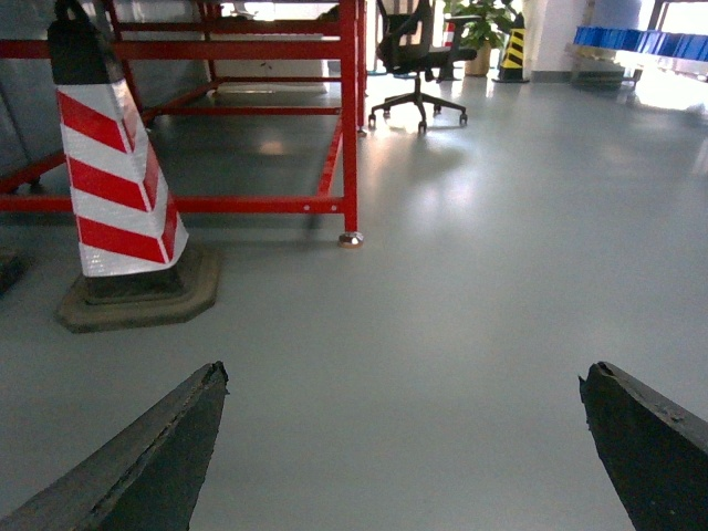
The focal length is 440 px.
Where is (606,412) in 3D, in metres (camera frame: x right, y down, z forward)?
(0.050, 0.028, 0.090)

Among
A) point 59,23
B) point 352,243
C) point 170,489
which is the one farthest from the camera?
point 352,243

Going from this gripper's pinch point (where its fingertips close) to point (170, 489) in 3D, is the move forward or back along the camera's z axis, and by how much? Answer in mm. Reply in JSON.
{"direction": "back", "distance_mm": 22}

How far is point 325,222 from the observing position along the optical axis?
1.550 m

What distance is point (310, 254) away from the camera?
4.422ft

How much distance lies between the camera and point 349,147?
1.226 metres

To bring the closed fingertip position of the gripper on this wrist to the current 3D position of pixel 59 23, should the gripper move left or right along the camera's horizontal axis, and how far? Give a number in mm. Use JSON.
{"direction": "left", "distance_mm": 600}

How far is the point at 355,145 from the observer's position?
4.023ft

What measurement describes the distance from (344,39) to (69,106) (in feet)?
2.104

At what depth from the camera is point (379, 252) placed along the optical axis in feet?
4.470

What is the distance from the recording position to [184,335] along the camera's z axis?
101.9 cm

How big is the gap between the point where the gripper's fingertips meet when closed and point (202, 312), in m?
1.073

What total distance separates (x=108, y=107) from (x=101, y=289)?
1.381 ft

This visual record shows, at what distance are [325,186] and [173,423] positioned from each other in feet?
4.670

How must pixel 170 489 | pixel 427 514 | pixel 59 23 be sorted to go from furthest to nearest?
1. pixel 59 23
2. pixel 427 514
3. pixel 170 489

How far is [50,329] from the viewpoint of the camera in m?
1.039

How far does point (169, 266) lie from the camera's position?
107.4 cm

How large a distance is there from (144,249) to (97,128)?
27.6cm

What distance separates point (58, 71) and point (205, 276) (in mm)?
546

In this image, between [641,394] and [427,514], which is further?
[427,514]

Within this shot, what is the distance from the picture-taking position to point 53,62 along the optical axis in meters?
0.867

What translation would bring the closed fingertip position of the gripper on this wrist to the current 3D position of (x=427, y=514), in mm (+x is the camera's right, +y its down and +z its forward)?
(92, 347, 574)

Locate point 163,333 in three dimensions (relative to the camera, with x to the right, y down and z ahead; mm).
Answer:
(-461, 138, 1027)

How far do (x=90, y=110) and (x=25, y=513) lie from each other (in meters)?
1.055

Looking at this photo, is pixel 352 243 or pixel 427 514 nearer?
pixel 427 514

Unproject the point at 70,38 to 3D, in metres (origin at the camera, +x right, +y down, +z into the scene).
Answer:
(-0.568, -0.461, 0.860)

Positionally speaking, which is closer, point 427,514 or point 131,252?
point 427,514
